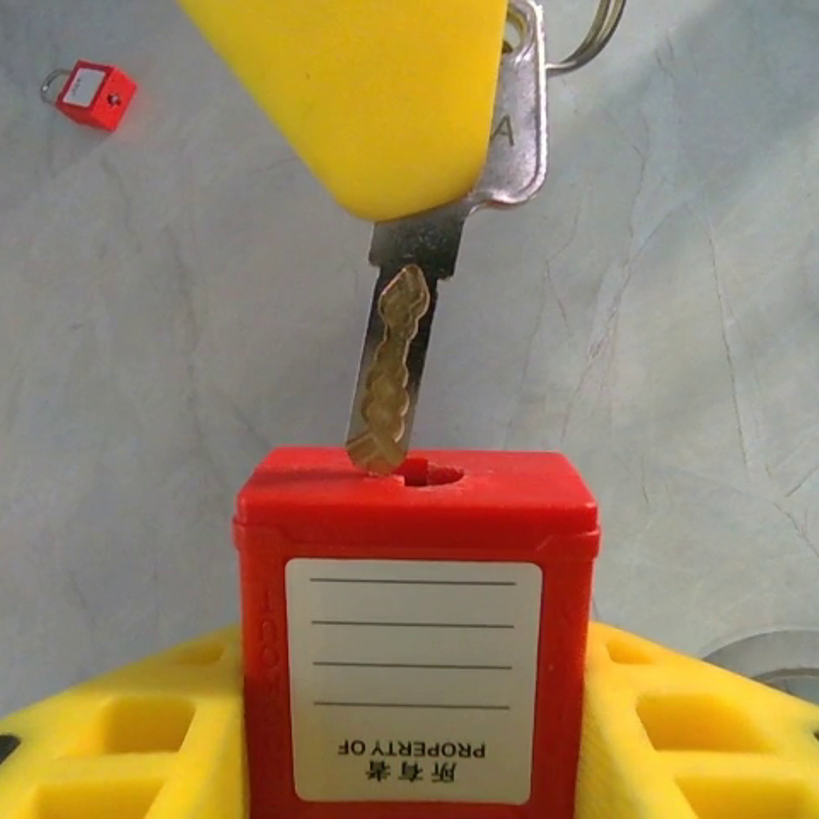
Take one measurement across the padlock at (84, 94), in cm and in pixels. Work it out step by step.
Actual size: about 4.1 cm
Edges: (73, 118), (100, 64)
Apparent size = sqrt((100 - 73)^2 + (118 - 64)^2) = 60 px
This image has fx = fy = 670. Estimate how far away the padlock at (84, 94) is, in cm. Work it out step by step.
Depth = focal length * actual size / apparent size = 670 * 4.1 / 60 = 45.8 cm
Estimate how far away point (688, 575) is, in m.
0.25
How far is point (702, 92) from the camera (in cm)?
29.6
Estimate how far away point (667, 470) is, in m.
0.27
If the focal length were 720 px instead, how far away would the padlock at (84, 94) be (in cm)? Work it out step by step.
Depth = focal length * actual size / apparent size = 720 * 4.1 / 60 = 49.2 cm
